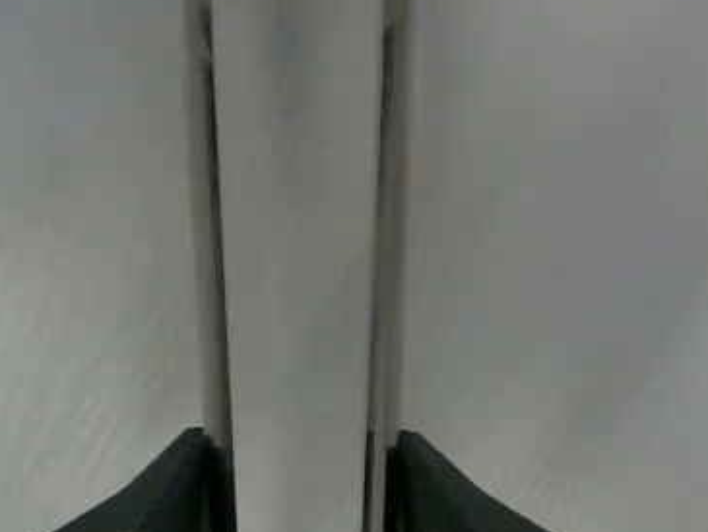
Give the depth of the spot at pixel x=443, y=68 relative to the camera. Tell me briefly.
18.6 cm, roughly.
What's the z-distance of the spot at pixel x=332, y=352 from the camera? Answer in a sentence.
The camera is 19.0 cm from the spot at pixel x=332, y=352.
Less than 31 cm from the camera: is that where the spot at pixel x=113, y=323 is?
Yes.
